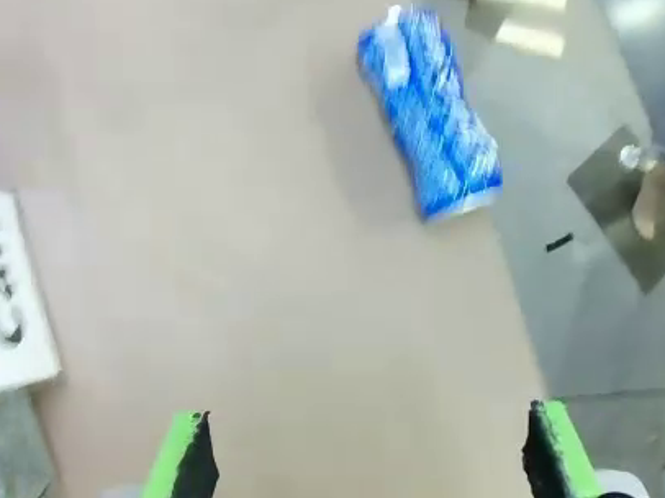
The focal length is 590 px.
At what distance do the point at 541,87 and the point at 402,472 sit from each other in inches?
50.95

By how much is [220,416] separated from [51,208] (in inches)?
6.14

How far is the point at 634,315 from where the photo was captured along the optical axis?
1363 mm

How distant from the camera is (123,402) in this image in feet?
1.028

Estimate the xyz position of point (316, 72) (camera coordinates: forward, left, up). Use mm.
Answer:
(363, 10, 111)

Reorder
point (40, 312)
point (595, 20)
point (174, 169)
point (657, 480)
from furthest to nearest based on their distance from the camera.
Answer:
point (595, 20) → point (657, 480) → point (174, 169) → point (40, 312)

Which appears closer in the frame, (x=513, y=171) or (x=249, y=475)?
(x=249, y=475)

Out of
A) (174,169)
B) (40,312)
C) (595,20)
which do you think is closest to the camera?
(40,312)

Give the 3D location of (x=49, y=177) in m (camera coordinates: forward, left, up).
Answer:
(0.322, 0.168, 0.042)

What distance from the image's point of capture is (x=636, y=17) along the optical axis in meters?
1.534

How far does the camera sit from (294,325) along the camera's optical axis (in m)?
0.338

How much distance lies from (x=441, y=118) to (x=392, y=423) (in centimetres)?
18.1

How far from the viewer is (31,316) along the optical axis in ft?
0.959

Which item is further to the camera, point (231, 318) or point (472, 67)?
point (472, 67)

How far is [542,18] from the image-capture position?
4.722 feet

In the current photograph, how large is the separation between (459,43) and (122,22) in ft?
3.854

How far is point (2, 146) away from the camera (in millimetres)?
318

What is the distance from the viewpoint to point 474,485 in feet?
1.123

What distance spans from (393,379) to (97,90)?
9.90 inches

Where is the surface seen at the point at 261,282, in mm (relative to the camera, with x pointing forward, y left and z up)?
(338, 41, -19)

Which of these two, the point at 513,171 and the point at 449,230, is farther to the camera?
the point at 513,171

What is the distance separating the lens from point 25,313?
28.6 cm

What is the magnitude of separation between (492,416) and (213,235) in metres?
0.204
